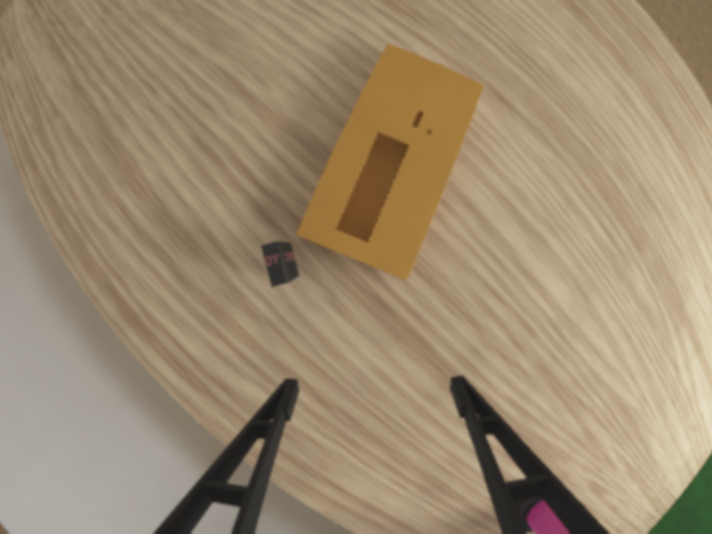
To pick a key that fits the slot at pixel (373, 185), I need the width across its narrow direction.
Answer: around 3.1 cm
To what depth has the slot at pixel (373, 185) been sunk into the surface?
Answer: around 2.1 cm
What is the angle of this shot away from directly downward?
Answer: around 3°
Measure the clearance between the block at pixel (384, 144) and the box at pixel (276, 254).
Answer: around 1.1 cm
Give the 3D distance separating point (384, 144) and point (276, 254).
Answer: around 14.8 cm
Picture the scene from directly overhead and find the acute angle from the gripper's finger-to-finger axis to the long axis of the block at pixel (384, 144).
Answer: around 67°
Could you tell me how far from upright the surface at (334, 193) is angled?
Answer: around 90°
